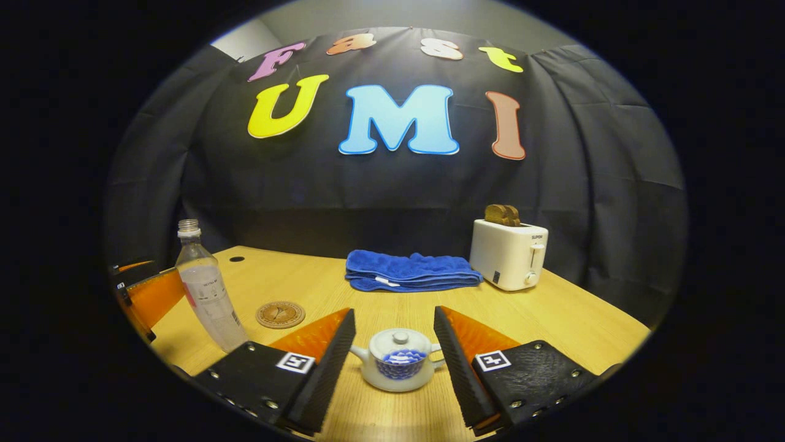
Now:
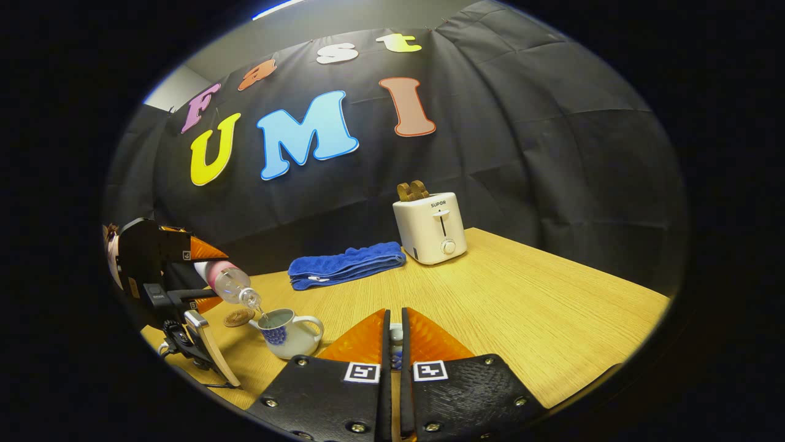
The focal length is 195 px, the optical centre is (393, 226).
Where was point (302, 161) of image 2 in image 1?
[393, 146]
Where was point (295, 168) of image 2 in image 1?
[382, 151]
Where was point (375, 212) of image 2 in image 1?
[451, 223]
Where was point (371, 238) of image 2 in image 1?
[439, 248]
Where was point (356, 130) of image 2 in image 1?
[457, 133]
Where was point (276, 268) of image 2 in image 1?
[320, 253]
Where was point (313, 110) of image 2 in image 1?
[416, 97]
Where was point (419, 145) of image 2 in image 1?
[507, 168]
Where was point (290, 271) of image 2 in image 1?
[348, 263]
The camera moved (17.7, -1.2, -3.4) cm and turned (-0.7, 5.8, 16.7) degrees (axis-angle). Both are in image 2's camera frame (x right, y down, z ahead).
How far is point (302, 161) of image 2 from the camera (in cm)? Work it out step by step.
Match in image 1: (393, 146)
Lens distortion: too large to triangulate
Depth by eye: about 59.7 cm
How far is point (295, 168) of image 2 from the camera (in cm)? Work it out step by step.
Match in image 1: (382, 151)
Lens distortion: too large to triangulate
Depth by eye: about 60.0 cm
